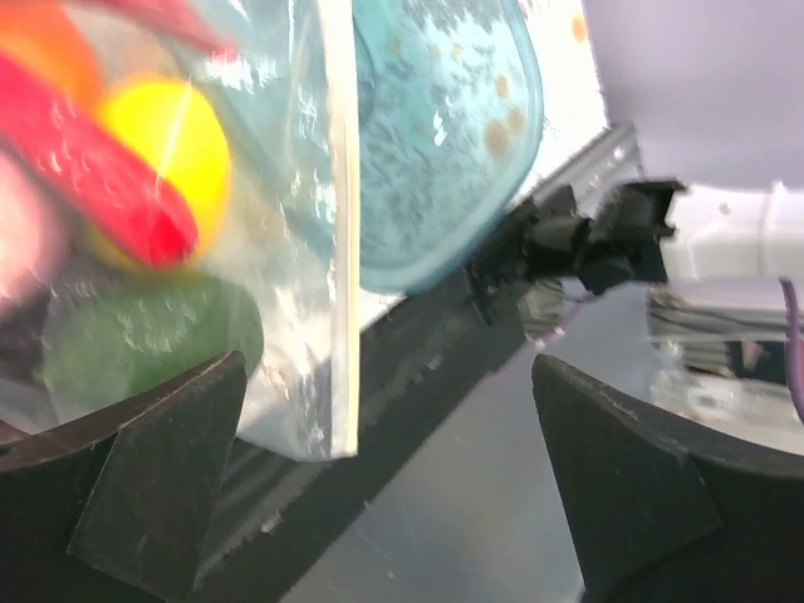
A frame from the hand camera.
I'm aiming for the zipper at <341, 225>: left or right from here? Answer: Left.
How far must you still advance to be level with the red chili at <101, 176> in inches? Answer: 2 inches.
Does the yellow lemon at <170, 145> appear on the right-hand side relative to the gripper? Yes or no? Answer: No.
